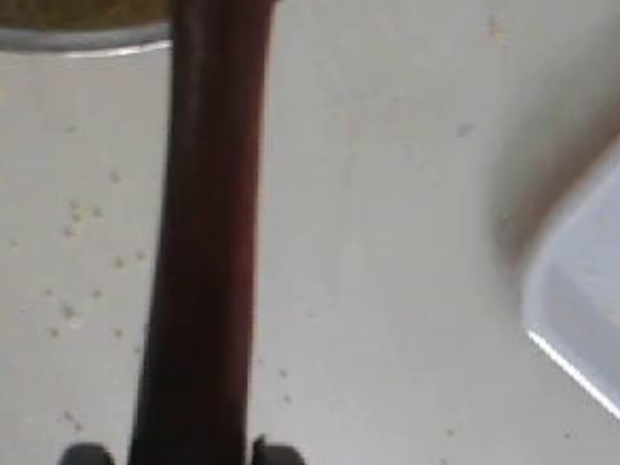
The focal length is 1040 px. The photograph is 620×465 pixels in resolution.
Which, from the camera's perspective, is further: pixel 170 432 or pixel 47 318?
pixel 47 318

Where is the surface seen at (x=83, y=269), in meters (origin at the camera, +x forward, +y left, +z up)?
(0.235, 0.052, -0.009)

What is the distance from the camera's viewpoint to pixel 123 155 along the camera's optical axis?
0.226 meters

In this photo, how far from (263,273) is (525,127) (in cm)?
8.0

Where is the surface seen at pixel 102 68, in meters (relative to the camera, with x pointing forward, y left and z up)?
(0.214, 0.043, 0.034)

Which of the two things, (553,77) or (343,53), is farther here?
(553,77)

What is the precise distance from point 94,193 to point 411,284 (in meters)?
0.101

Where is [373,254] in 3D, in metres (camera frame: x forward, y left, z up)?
(0.278, -0.016, -0.006)

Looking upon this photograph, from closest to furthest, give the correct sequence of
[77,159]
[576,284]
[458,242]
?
[77,159] → [458,242] → [576,284]

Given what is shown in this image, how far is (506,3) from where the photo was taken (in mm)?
258

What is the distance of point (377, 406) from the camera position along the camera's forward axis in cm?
30.9

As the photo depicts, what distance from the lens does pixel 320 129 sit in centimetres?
24.9

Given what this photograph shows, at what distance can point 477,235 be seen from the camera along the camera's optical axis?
293 mm

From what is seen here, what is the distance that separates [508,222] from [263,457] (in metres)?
0.196

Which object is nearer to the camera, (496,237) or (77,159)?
(77,159)

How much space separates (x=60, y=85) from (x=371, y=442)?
15.7cm

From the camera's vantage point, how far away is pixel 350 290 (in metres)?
0.280

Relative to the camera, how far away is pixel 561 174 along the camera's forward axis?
29.7cm

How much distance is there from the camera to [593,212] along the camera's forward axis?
30.8 centimetres

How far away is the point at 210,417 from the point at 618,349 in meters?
0.267

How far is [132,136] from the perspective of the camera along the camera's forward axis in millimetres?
225

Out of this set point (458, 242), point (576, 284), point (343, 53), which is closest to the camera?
point (343, 53)
